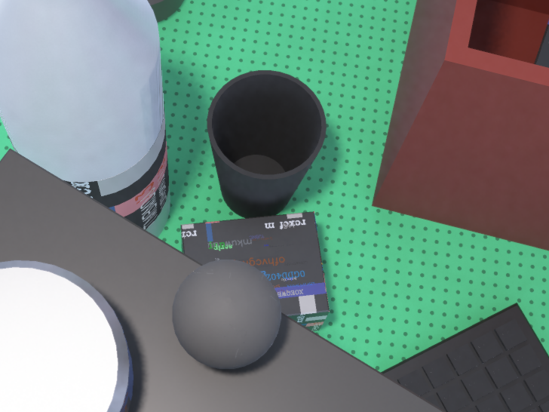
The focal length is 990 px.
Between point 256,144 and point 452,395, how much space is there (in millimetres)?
217

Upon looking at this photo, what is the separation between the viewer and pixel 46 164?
52.0cm

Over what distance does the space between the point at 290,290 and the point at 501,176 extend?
0.149 metres

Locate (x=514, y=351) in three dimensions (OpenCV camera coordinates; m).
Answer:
(0.162, 0.098, 0.668)

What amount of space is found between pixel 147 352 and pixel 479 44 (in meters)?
0.451

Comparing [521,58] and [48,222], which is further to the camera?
[521,58]

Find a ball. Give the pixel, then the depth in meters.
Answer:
(226, 314), 0.367 meters

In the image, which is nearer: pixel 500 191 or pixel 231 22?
pixel 500 191

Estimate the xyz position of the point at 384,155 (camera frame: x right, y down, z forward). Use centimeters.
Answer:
(7.9, -3.6, 70.6)

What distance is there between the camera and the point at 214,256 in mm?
629

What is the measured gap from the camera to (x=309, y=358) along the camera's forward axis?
407mm

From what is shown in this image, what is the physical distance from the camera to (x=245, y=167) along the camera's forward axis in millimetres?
708

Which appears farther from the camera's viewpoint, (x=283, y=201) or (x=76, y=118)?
(x=283, y=201)

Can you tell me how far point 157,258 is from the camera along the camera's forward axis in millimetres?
416

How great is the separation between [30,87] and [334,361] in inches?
7.30

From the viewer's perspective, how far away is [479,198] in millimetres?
653

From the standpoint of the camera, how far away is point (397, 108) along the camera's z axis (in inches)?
27.72

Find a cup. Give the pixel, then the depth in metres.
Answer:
(264, 139), 0.692 metres

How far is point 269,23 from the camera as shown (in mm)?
754
